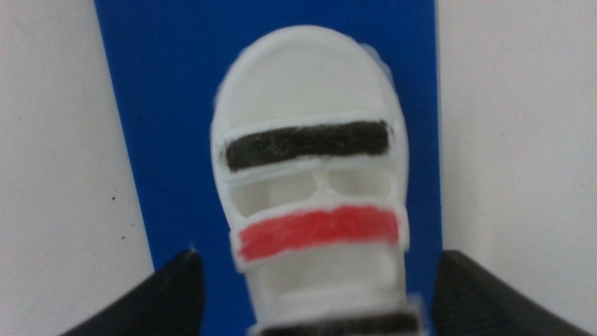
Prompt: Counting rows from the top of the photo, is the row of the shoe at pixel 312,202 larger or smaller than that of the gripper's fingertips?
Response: Smaller

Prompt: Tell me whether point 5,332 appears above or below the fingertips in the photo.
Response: Below

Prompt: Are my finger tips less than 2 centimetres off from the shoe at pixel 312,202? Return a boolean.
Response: False

